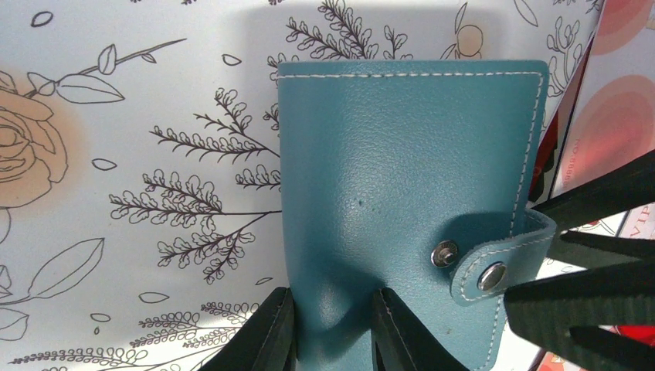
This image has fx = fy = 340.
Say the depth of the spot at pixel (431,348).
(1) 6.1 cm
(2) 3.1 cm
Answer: (1) 6.1 cm
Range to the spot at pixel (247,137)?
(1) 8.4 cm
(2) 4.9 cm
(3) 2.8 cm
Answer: (1) 8.4 cm
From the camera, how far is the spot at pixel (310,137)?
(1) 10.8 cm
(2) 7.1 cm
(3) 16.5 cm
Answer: (2) 7.1 cm
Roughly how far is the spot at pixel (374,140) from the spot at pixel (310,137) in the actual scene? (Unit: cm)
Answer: 1.4 cm
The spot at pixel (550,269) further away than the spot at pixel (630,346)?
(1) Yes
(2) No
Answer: (1) Yes
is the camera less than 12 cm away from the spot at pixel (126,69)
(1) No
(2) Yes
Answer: (2) Yes
